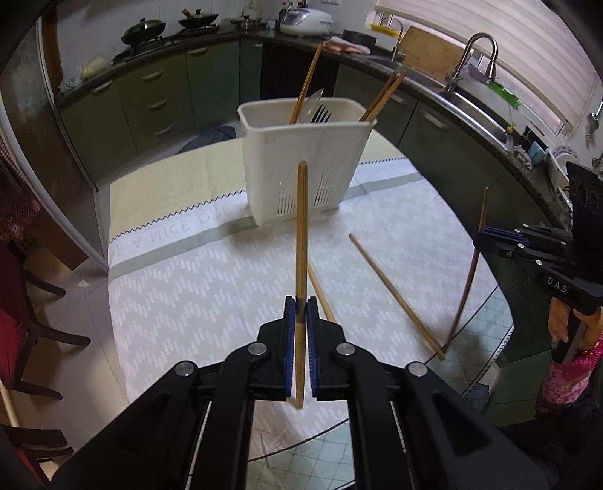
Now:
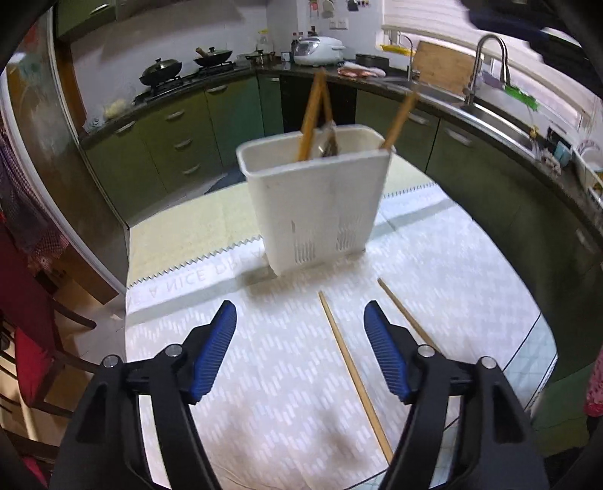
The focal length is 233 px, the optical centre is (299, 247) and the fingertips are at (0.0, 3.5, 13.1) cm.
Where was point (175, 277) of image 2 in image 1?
[159, 228]
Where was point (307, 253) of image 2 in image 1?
[288, 206]
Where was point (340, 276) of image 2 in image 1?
[316, 229]
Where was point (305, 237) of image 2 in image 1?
[288, 191]
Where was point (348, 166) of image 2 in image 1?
[334, 132]
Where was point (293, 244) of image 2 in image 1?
[278, 197]
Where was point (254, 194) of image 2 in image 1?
[251, 147]
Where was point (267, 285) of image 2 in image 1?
[248, 234]
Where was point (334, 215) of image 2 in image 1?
[317, 174]
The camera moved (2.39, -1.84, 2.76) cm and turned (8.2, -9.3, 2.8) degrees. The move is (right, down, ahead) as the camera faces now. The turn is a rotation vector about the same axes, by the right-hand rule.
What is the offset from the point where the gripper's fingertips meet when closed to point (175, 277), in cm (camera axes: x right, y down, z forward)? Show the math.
Match in image 1: (159, 228)
Lens distortion: too large to triangulate
Estimated depth ~ 30.3 cm
Right of the camera ~ -18.2 cm
Down from the camera ~ 4.5 cm
Offset = (right, down, depth) - fingertips = (-18.2, 4.5, 30.3) - (0.0, 3.5, 13.1) = (-18.2, 1.0, 17.2) cm
Would closing now pinch that exact spot? no
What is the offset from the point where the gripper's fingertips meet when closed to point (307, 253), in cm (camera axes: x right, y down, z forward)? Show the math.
Match in image 1: (288, 206)
Lens distortion: small
Without the rotation = (288, 206) rotated by (-8.2, 9.3, -2.8) degrees = (325, 239)
Parallax in x = 325 - 307 = 18 px
Pixels from centre = 325 - 299 = 26 px
Depth = (focal length * move right - pixels from centre * move ahead) / parallax = (233 * 2.39 - 26 * 2.76) / 18 = (556.87 - 71.76) / 18 = 485.11 / 18 = 27.0 cm
Right of the camera = (x - centre x) * depth / focal length = (307 - 299) * 27.0 / 233 = 0.9 cm
Down from the camera = (y - centre y) * depth / focal length = (253 - 247) * 27.0 / 233 = 0.7 cm
Offset = (right, down, depth) - fingertips = (0.9, 0.7, 27.0) - (0.0, 3.5, 13.1) = (0.9, -2.8, 13.9) cm
Would closing now pinch that exact spot? no
